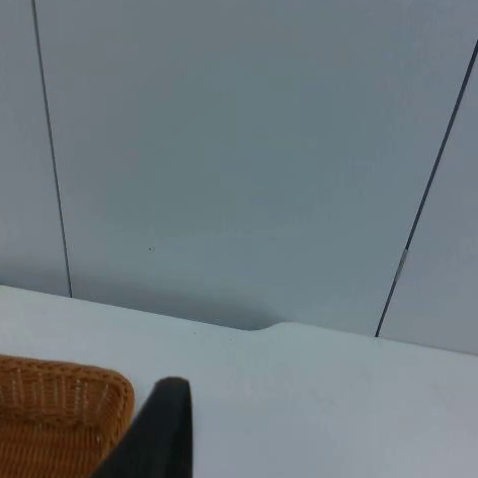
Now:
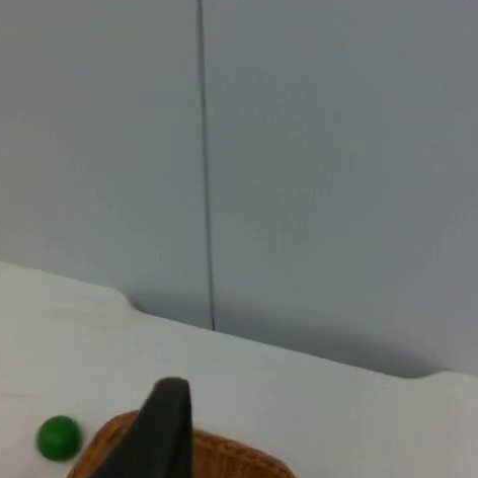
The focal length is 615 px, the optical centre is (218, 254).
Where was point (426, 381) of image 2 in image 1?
[266, 330]
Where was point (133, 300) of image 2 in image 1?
out of view
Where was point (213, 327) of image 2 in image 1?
[68, 295]
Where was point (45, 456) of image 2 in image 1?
out of view
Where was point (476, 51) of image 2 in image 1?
[288, 25]
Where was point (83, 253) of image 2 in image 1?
out of view
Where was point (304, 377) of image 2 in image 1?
[156, 334]
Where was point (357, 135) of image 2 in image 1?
[192, 102]
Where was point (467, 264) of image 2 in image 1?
[294, 222]
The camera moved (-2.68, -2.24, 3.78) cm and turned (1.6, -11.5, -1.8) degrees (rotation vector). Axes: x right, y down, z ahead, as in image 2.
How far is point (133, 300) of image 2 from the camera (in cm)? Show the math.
In image 1: out of view, so can't triangulate
Depth by eye ≈ 85.7 cm
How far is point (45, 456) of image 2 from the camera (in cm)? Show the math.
In image 1: out of view, so can't triangulate
Depth by eye ≈ 62.8 cm
